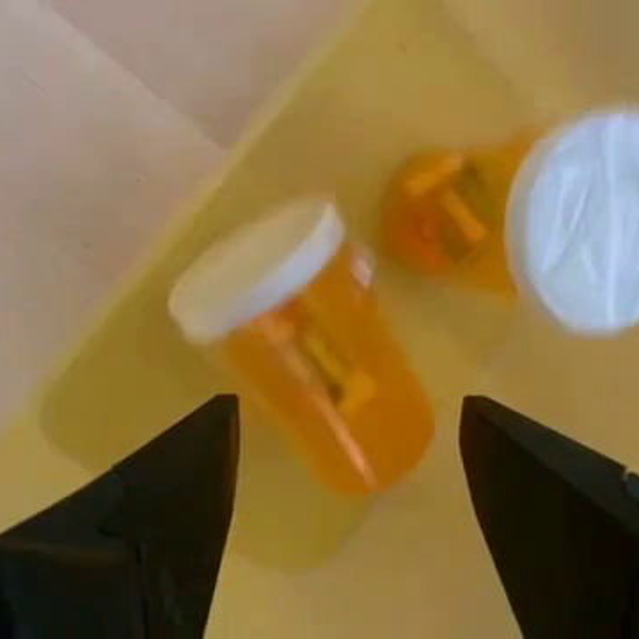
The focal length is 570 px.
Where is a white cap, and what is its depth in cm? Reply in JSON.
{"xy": [600, 197], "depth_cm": 11.4}
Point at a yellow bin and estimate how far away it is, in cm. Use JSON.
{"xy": [439, 71], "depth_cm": 16.5}
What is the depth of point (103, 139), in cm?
14.2
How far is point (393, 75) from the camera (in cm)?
16.1
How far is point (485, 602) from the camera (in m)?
0.216
